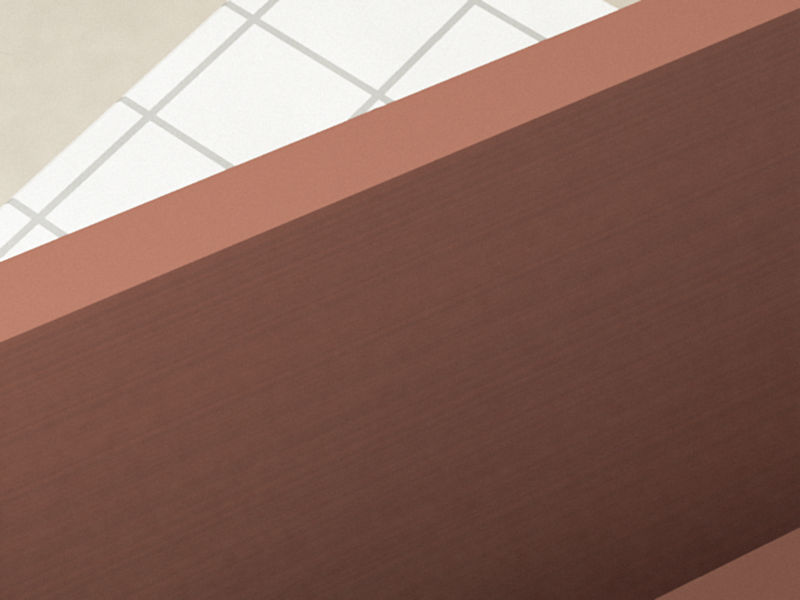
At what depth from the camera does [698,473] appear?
505mm

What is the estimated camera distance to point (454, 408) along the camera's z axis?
1.384 feet

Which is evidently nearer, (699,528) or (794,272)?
(794,272)

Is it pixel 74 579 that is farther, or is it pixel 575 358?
pixel 575 358

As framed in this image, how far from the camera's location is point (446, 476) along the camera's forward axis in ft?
1.45

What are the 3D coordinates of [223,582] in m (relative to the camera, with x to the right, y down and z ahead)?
(-0.034, 0.054, 0.429)

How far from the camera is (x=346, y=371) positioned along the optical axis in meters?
0.39

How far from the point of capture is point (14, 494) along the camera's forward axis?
14.48 inches

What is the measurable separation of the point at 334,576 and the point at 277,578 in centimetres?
1.6

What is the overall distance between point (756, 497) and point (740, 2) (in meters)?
0.19

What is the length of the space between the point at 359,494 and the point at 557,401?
4.4cm

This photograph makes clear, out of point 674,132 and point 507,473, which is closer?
point 674,132

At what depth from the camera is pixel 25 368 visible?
342 millimetres

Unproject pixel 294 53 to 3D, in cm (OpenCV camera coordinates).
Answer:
(-3.1, -7.2, 65.3)

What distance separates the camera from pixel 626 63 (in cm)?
36.6

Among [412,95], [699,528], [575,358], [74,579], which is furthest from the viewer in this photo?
[699,528]

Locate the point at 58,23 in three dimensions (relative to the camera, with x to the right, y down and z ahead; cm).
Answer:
(-28.2, -22.8, 184.8)

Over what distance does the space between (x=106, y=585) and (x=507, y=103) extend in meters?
0.12

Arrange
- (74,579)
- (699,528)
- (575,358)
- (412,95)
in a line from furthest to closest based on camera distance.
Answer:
(699,528)
(575,358)
(74,579)
(412,95)

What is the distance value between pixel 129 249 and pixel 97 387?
26 mm

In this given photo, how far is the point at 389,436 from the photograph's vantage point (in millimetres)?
417

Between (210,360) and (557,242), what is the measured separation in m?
0.07

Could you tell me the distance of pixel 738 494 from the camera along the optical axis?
0.53 metres
